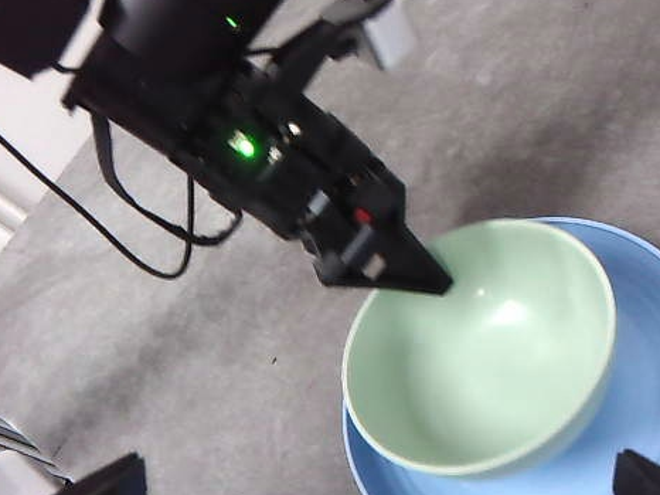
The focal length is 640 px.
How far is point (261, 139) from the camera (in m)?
0.284
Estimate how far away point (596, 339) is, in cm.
30.8
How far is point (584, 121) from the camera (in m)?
0.424
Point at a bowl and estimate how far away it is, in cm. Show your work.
Location: (479, 377)
Edge pixels: (346, 347), (612, 347)
Span in pixels = 612 - 346 = 266 px
True span ~ 13.2 cm
Depth = focal length * true span / span in pixels = 640 * 13.2 / 266 = 31.8 cm
